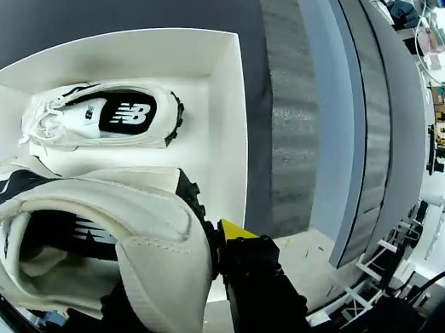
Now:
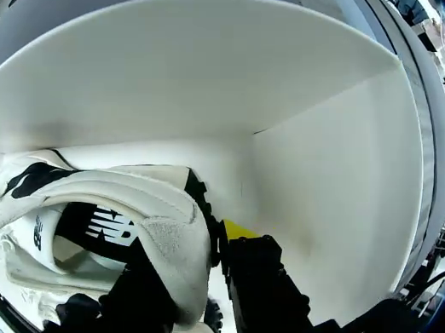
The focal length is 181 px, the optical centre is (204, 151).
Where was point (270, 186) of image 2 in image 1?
[213, 99]
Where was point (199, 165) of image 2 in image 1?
[177, 90]
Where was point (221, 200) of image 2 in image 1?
[187, 109]
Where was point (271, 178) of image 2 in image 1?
[213, 95]
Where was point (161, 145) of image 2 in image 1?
[157, 79]
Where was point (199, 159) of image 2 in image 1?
[177, 87]
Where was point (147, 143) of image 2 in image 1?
[149, 78]
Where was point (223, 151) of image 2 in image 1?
[190, 83]
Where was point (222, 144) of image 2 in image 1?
[190, 80]
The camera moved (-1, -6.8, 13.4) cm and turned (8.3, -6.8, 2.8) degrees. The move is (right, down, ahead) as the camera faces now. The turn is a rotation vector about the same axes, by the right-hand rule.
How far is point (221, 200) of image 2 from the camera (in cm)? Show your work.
In image 1: (187, 109)
Lens distortion: small
With the camera's turn undone = (187, 109) rotated by (-8.3, 6.8, -2.8) degrees = (207, 136)
Disparity in y = 136 - 200 = -64 px
Pixels from centre = 136 - 151 = -15 px
Depth = (focal length * move down - pixels from centre * move ahead) / disparity = (181 * (-6.8) - (-15) * 13.4) / (-64) = (-1230.8 - (-201)) / (-64) = -1029.8 / (-64) = 16.1 cm
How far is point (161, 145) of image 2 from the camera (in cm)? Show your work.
In image 1: (157, 79)
Lens distortion: too large to triangulate
Depth: about 15.8 cm
